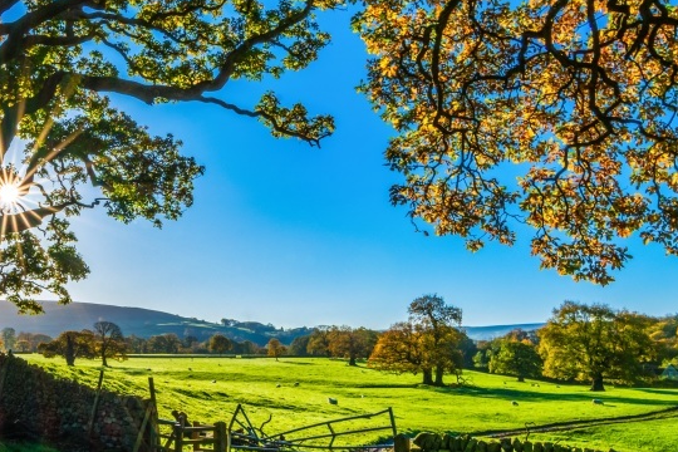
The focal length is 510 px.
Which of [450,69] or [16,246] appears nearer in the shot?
[450,69]

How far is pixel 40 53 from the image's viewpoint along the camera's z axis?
47.3 ft

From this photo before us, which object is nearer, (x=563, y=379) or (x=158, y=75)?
(x=158, y=75)

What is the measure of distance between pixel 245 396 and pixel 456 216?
30.4 meters

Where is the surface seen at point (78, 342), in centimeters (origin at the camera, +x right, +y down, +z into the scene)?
(-2682, 1197, 4677)

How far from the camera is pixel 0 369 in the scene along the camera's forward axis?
52.7 ft

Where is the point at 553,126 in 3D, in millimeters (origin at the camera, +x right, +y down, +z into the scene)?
(3947, -1941, 11302)

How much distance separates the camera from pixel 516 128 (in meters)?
11.6

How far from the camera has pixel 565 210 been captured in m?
11.4

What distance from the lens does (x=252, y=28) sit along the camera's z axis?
1499 cm

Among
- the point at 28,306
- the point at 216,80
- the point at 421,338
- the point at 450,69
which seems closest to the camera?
the point at 450,69

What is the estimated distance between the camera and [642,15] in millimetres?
8715

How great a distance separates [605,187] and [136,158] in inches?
499

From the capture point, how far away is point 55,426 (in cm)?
1403

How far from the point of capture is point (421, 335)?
6921 cm

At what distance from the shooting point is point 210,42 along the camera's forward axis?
51.7 ft

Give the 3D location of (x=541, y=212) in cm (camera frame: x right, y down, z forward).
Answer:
(383, -24, 1148)

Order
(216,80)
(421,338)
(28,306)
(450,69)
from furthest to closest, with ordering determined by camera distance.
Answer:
1. (421,338)
2. (28,306)
3. (216,80)
4. (450,69)

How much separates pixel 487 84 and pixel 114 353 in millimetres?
45558

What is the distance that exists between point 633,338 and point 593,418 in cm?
3414

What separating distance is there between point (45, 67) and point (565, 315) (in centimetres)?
7431

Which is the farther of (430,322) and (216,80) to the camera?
(430,322)

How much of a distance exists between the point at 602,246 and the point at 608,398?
54.2 m
